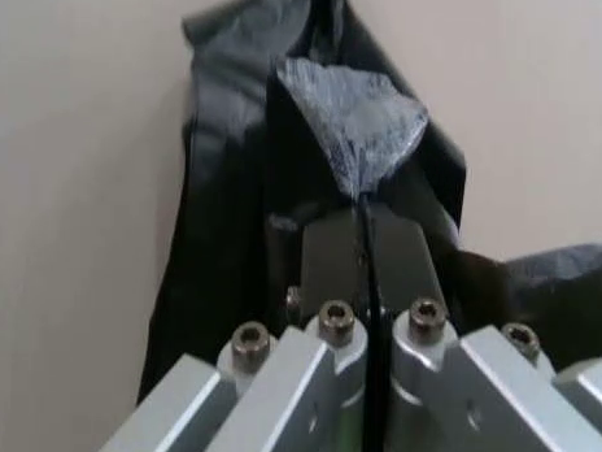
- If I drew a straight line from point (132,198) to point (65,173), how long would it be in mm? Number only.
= 51
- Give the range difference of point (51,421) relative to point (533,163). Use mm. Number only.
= -243
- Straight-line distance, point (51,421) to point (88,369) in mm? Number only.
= 38
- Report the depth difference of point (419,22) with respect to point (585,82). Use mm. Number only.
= -98
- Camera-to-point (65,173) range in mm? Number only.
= 329
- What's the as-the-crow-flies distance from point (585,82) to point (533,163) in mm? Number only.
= 117
